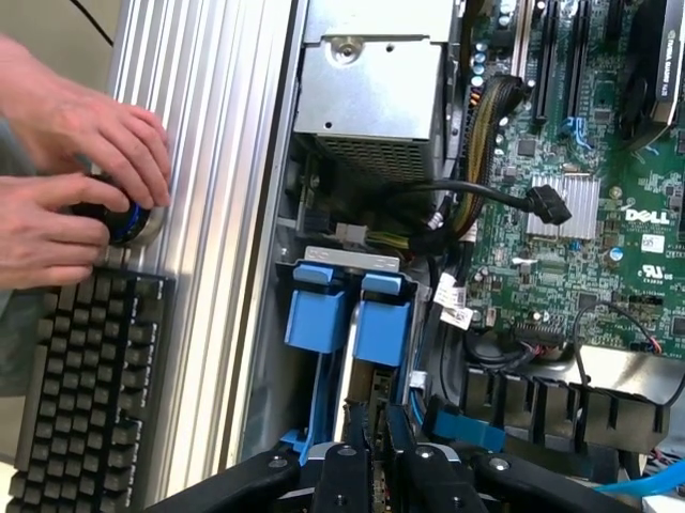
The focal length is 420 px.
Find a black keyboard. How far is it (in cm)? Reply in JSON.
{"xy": [87, 435], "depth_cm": 36.2}
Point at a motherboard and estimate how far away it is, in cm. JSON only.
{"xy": [617, 253], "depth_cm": 27.9}
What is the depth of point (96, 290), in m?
0.368
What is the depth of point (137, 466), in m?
0.364
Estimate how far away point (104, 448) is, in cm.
35.7
